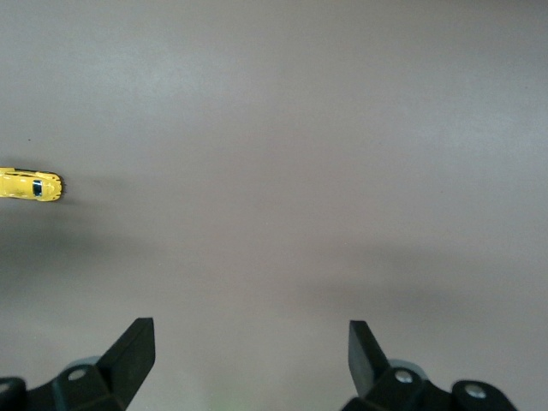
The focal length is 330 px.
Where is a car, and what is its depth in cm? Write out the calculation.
Location: (30, 183)
Edges: (29, 199), (32, 171)
Span in pixels = sqrt((32 - 29)^2 + (199 - 171)^2) = 28 px
True span: about 4.5 cm
Distance = focal length * true span / span in pixels = 330 * 4.5 / 28 = 53.0 cm
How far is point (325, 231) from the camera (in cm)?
54.8
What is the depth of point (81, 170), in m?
0.54
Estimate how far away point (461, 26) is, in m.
0.49
